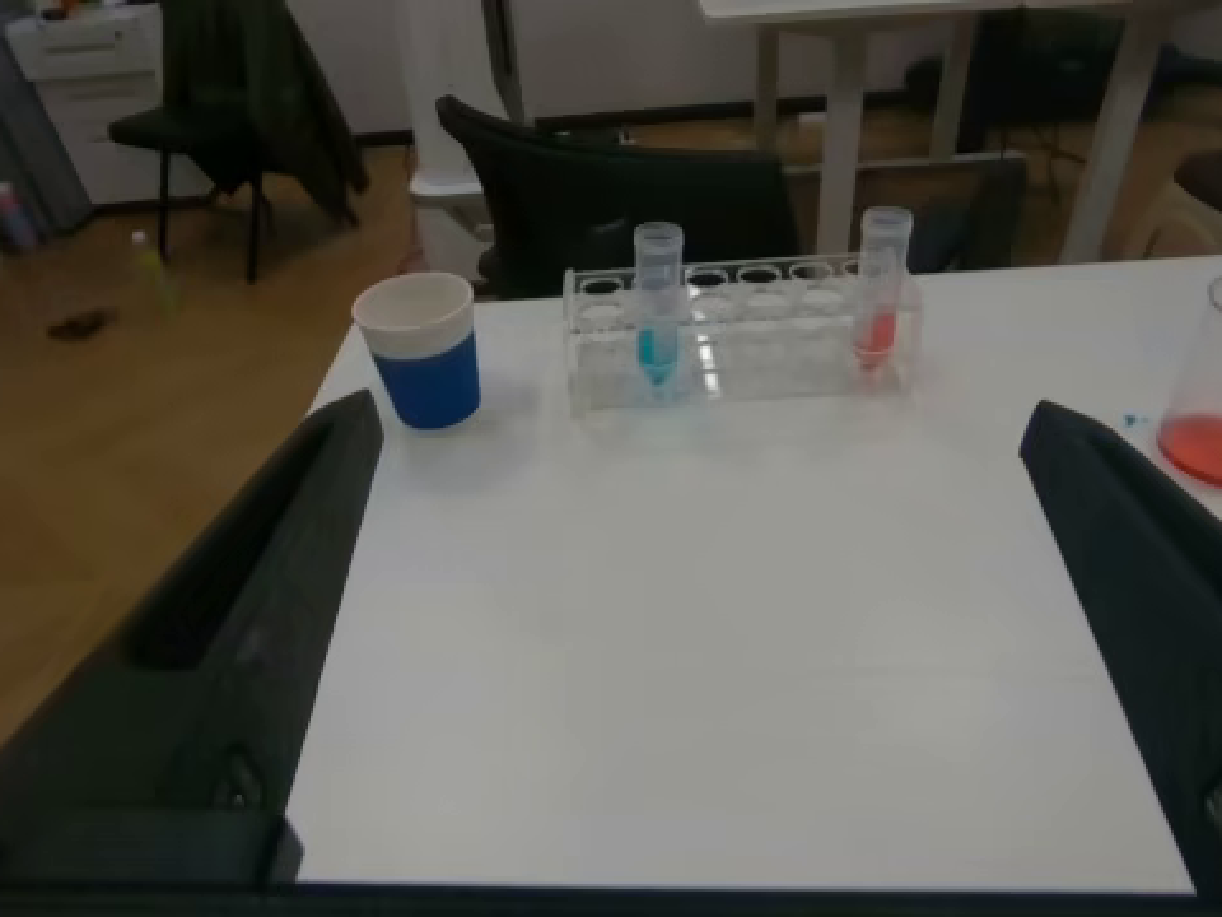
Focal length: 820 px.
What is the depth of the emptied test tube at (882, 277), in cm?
53.7
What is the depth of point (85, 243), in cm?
267.2
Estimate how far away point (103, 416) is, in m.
1.887
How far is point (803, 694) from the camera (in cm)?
39.1
